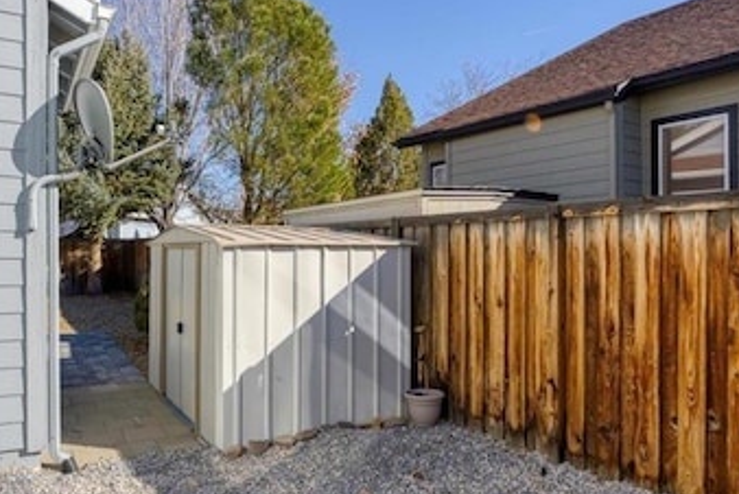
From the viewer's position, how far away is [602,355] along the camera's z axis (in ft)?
13.9

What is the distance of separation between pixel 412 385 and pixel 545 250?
187cm

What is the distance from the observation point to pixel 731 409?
11.7 ft

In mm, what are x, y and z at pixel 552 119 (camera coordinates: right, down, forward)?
(2407, -1723, 8720)

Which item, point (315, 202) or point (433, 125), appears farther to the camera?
point (315, 202)

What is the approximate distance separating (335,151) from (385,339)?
963 centimetres

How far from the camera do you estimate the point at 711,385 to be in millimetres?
3667

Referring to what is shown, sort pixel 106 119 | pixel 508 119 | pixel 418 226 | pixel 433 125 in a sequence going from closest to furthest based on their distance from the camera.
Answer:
pixel 106 119 → pixel 418 226 → pixel 508 119 → pixel 433 125

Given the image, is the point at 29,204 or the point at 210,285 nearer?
the point at 29,204

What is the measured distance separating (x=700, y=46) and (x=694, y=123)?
889mm

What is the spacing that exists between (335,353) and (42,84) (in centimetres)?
306

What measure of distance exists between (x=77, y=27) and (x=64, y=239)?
12094 mm

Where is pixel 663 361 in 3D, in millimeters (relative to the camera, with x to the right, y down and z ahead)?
(1709, 673, 3897)

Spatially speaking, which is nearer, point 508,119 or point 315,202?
point 508,119

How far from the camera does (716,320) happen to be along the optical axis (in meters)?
3.65

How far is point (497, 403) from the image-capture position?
5.00 m

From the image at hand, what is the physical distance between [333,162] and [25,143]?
10.6 m

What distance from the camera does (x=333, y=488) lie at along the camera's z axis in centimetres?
416

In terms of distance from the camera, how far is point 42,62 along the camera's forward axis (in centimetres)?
432

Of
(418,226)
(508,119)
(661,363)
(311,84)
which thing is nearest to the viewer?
(661,363)

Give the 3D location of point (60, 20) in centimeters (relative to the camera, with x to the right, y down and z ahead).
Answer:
(-244, -178, 473)

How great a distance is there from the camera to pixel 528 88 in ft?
32.7

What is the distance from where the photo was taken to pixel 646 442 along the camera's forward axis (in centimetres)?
398
